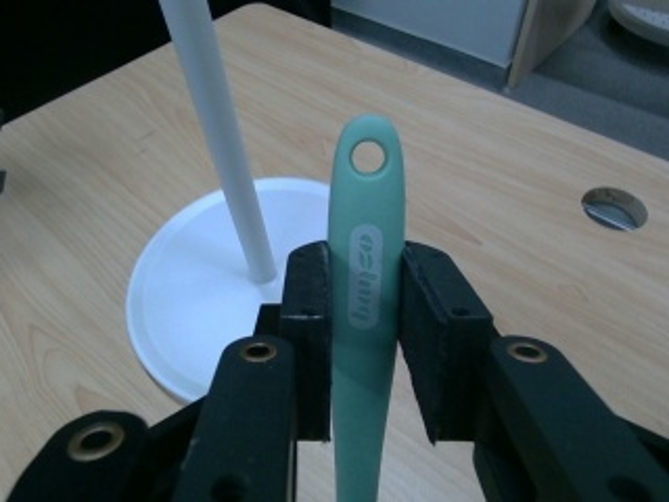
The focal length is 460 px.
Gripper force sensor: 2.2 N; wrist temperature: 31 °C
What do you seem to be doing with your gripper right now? I seem to be holding a utensil by its handle between my gripper's jaws.
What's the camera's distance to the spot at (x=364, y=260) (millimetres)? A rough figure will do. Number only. 100
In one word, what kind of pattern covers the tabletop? Woodgrain
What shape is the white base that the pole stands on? The white base is a flat, round disc.
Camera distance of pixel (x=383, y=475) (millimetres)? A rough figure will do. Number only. 260
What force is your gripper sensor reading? It reads 2.2 N.
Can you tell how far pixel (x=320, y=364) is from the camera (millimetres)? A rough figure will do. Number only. 77
